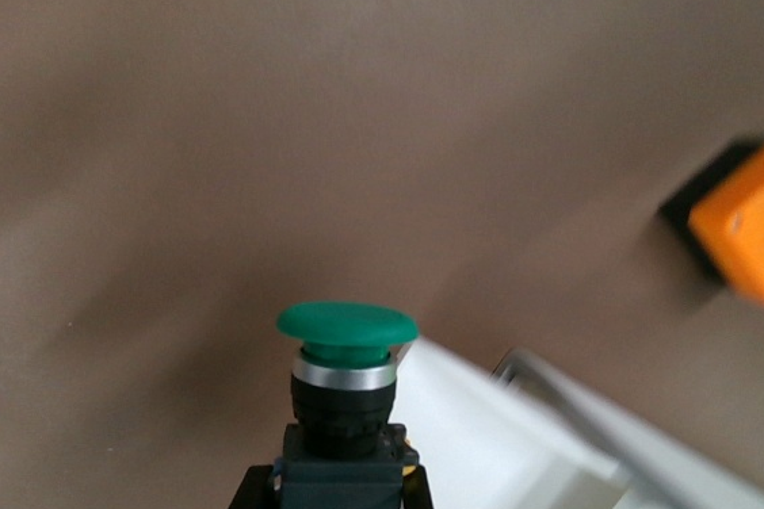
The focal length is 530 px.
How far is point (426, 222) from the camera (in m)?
0.345
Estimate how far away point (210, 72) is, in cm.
30.2
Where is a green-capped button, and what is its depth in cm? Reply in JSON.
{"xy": [344, 333], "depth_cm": 13.2}
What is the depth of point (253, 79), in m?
0.306
